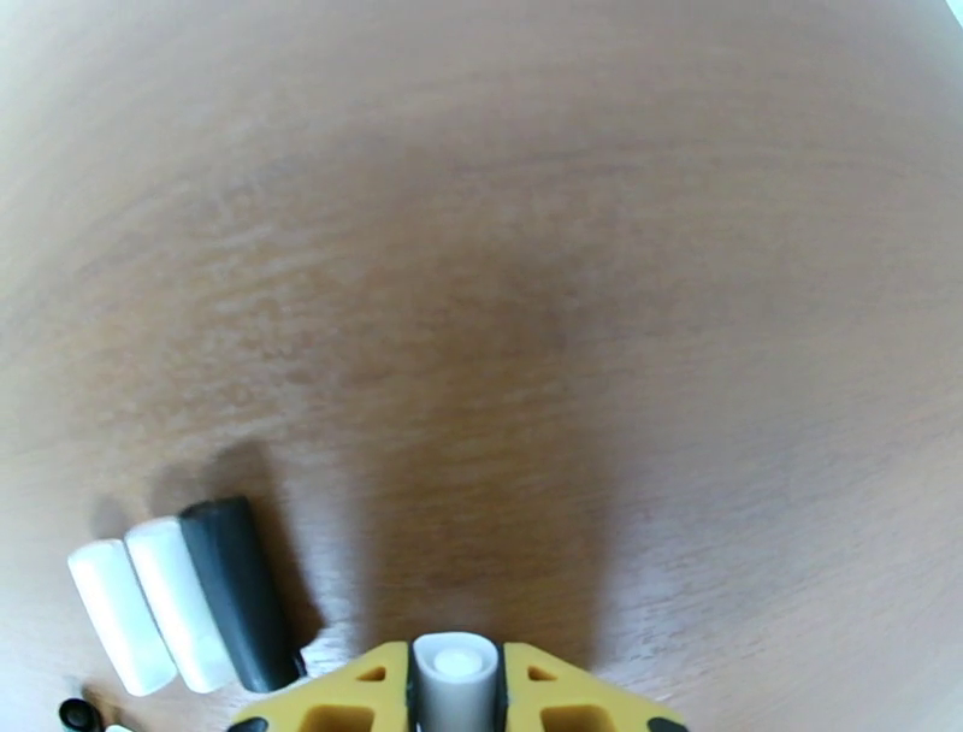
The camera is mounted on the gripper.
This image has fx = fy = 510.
(1) If the gripper wants to line up with the stubby black plastic cap at (225, 550), which way should it move laterally?
a: right
b: left
Solution: b
(2) In the camera's frame, what displacement brings the white cap at (101, 570) to where the stubby black plastic cap at (225, 550) is? Give left/right, up/down and forward/back.
a: left: 3.7 centimetres, up: 1.0 centimetres, back: 0.3 centimetres
b: right: 3.7 centimetres, up: 1.0 centimetres, back: 0.3 centimetres
Solution: b
